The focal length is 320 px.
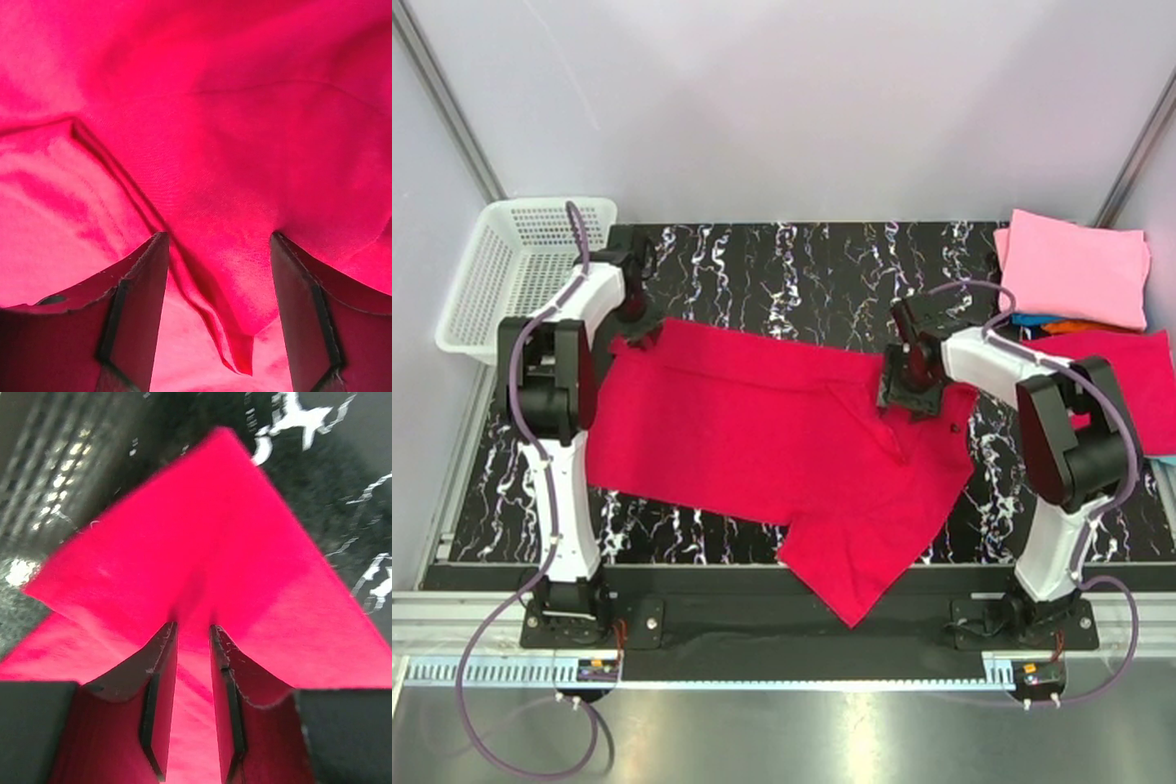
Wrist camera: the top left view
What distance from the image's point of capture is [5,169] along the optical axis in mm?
151

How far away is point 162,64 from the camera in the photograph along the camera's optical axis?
0.118 metres

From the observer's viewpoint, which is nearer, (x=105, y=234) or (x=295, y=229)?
(x=295, y=229)

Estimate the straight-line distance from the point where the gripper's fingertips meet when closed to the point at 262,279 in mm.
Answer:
30

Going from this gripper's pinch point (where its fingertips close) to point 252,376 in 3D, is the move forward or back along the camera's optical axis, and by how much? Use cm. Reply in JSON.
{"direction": "forward", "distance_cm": 5.0}

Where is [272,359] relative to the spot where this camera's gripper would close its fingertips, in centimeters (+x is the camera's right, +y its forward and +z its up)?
(3.5, 3.7, -7.7)

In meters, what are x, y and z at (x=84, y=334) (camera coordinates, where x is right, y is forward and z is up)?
(-0.021, 0.062, -0.026)

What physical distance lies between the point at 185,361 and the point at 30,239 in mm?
119

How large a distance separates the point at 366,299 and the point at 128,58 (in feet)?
0.358

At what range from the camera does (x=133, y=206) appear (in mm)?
146

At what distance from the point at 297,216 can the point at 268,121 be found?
0.044m

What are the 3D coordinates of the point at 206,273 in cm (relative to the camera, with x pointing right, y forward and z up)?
(0.5, 15.7, -3.8)

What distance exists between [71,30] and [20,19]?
18mm

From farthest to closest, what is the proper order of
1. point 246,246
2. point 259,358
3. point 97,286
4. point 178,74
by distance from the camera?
point 259,358, point 246,246, point 178,74, point 97,286

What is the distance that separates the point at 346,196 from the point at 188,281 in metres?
0.085

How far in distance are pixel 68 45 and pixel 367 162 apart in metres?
0.120

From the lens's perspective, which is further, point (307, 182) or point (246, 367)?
point (246, 367)

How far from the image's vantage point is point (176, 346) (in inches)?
7.71

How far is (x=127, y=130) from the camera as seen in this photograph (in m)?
0.132

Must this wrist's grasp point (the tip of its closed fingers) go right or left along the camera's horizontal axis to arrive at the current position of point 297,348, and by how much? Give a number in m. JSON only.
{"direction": "right", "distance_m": 0.022}

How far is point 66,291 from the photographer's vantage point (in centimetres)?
8.8

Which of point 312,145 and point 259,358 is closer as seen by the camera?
point 312,145

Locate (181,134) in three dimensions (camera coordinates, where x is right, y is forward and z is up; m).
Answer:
(-0.006, 0.128, 0.024)

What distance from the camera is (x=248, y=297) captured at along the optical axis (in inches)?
6.31

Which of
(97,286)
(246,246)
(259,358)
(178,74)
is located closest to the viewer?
(97,286)

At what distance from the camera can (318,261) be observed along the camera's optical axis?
10.4 centimetres

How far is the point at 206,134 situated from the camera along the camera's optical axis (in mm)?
127
